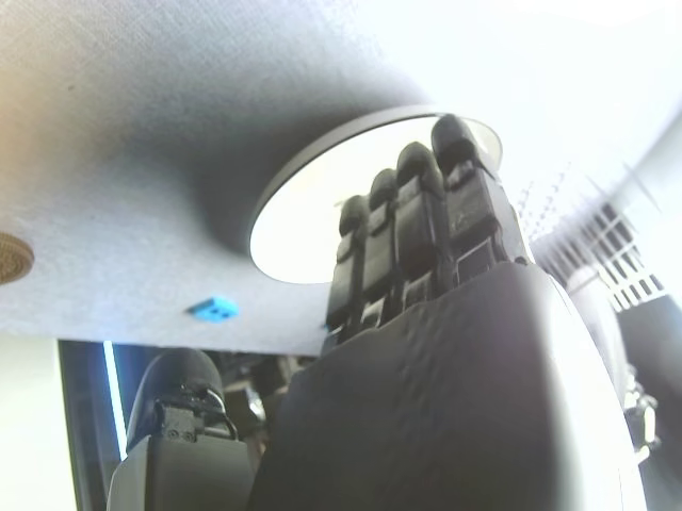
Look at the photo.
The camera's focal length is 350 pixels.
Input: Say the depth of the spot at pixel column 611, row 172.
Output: 44.2 cm
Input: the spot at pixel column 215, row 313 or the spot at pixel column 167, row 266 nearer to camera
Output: the spot at pixel column 167, row 266
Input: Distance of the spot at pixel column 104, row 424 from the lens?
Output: 47.1 cm
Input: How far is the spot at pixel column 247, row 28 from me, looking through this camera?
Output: 13.3 cm
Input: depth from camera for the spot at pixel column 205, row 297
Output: 31.3 cm
